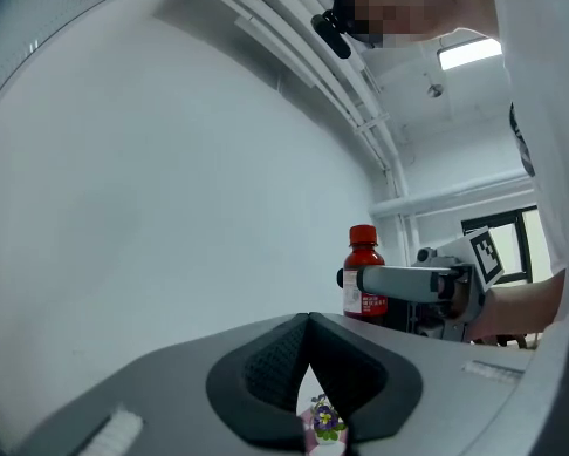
Question: Could you tell me how far apart the bottle @ column 371, row 305 and the spot at pixel column 443, row 213 really are? A rough figure will do.
Answer: 2.6m

Question: What is the distance between the camera and the spot at pixel column 390, row 190? A rough figure will do.
Answer: 2.0m

Question: Based on this photo, what's the distance between the spot at pixel column 370, row 179 and the spot at pixel column 390, row 190? A rough figure will do.
Answer: 0.3m

Question: So which is further, the bottle @ column 371, row 305 or the spot at pixel column 168, row 274?
Answer: the spot at pixel column 168, row 274

Question: Work out how far the spot at pixel column 358, row 160 is from the camera's viewpoint. A rough figure will do.
Answer: 2.0m

